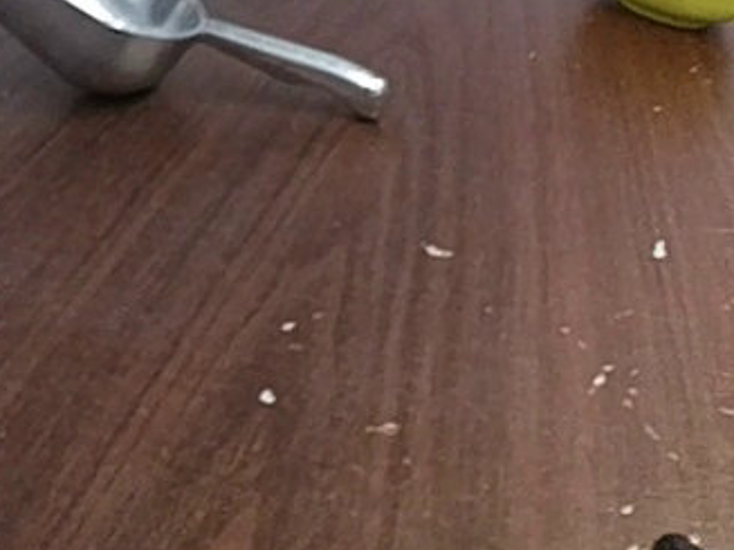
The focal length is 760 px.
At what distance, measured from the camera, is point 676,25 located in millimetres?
377

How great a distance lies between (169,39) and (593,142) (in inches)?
5.95

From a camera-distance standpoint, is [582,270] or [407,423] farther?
[582,270]

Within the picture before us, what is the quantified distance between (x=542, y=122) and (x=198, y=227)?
13.7 cm

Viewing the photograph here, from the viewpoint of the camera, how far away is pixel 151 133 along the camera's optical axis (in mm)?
230

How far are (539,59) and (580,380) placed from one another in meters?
0.19

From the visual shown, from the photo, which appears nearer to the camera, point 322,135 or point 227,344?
point 227,344

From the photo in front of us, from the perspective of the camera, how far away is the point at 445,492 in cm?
14.2

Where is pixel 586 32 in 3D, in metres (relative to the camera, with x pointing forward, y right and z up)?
(0.351, 0.111, 0.118)

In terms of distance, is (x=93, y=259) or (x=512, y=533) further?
(x=93, y=259)

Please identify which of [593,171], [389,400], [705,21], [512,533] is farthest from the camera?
[705,21]

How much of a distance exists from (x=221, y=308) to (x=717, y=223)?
0.16 meters

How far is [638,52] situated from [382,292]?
22.9 centimetres

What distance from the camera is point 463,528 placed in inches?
5.36

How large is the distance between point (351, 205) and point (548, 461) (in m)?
0.09

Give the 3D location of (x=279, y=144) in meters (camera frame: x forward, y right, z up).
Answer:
(0.233, -0.027, 0.041)

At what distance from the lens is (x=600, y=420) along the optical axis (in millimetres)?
160

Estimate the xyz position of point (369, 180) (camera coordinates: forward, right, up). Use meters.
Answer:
(0.223, 0.001, 0.028)

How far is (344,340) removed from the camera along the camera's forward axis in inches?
6.74

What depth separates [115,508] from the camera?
0.13m

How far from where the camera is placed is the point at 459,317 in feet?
0.59

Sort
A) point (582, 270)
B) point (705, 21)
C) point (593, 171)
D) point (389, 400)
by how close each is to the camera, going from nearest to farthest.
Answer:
1. point (389, 400)
2. point (582, 270)
3. point (593, 171)
4. point (705, 21)

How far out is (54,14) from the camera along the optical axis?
20.5 cm
